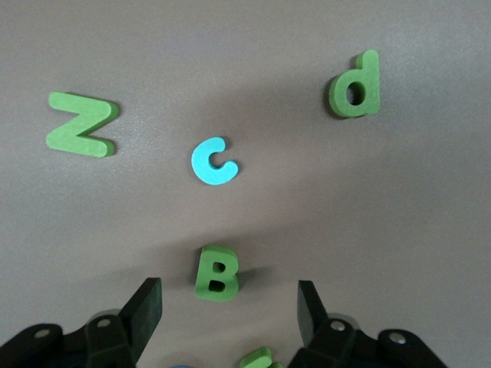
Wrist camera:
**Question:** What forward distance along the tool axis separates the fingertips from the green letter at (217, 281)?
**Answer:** 1.6 cm

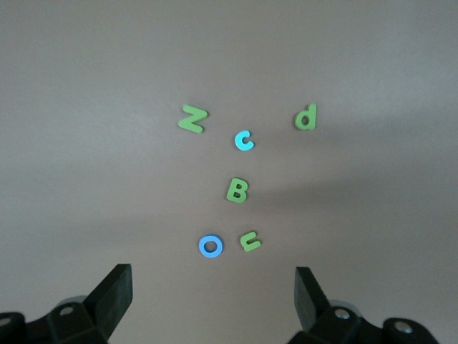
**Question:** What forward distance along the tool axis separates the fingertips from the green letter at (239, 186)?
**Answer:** 21.5 cm

